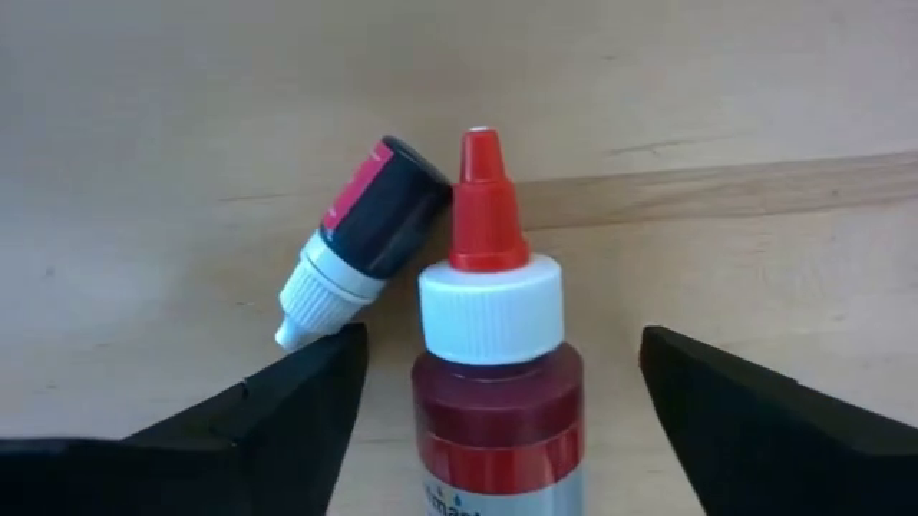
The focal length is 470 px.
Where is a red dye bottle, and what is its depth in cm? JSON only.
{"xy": [497, 387], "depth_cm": 8.3}
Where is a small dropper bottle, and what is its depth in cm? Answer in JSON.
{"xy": [367, 228], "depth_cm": 8.9}
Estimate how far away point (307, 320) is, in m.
0.09
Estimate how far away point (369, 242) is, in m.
0.09
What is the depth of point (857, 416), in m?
0.06
